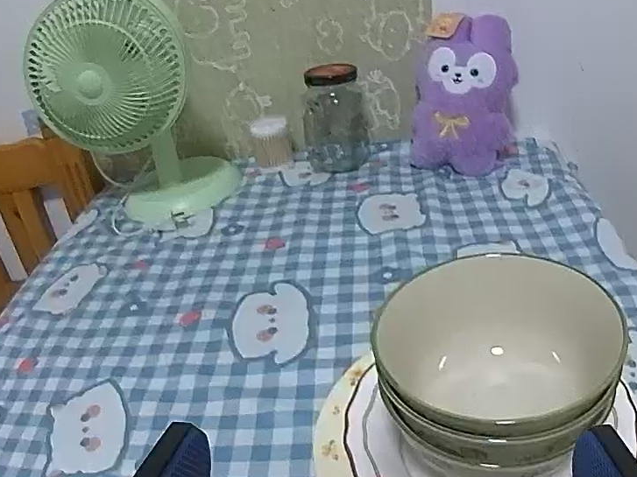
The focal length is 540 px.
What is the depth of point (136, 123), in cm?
54.9
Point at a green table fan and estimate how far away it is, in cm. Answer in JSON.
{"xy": [104, 55], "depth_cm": 48.0}
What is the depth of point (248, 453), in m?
0.351
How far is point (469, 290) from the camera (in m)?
0.290
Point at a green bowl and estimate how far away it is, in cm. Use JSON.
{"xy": [498, 343], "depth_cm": 28.5}
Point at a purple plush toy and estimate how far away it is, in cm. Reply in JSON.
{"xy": [464, 79], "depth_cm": 64.5}
